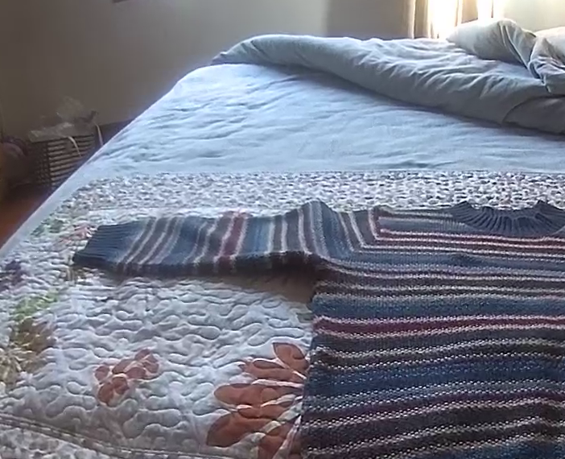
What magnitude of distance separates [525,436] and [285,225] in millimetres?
447

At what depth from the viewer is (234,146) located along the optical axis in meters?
1.084

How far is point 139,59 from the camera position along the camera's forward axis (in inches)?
88.32

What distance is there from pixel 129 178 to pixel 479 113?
0.798 meters

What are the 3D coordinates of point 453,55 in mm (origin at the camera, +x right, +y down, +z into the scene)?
(462, -516, 1303)

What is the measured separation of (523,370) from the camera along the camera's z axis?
1.353 ft

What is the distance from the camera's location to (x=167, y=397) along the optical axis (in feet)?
1.512

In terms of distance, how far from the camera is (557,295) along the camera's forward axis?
495 mm

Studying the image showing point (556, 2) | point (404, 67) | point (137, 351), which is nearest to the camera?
point (137, 351)

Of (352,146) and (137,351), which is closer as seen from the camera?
(137,351)

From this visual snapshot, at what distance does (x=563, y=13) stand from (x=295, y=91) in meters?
1.349

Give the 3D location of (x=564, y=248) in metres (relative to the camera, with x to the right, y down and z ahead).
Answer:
(0.373, 0.014, 0.583)

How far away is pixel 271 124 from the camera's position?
119.1 cm

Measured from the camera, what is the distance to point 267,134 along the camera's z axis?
113.5cm

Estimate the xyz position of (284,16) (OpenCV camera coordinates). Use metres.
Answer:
(-0.028, -0.955, 2.073)

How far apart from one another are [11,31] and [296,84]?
1.826 meters

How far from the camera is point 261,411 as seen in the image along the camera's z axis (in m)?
0.432

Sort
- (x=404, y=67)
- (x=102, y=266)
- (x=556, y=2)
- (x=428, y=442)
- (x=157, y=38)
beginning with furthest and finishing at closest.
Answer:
(x=157, y=38), (x=556, y=2), (x=404, y=67), (x=102, y=266), (x=428, y=442)

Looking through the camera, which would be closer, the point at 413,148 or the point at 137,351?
the point at 137,351

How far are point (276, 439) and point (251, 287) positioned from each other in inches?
8.93

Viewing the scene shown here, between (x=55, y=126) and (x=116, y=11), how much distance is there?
608mm

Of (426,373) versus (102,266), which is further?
(102,266)

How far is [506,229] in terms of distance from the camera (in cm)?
64.9
